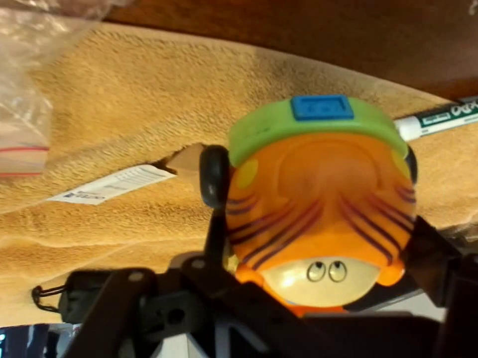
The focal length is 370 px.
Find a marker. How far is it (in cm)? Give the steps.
Location: (465, 113)
Edge pixels: (464, 98), (471, 123)
Size in the image = √((471 - 464)² + (123 - 98)²) = 26 px
Real size ≈ 2.1 cm
Distance from the camera = focal length × real size / size in the image = 370 × 2.1 / 26 = 29.9 cm
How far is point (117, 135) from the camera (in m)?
0.242
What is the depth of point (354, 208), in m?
0.135
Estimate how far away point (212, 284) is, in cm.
10.6
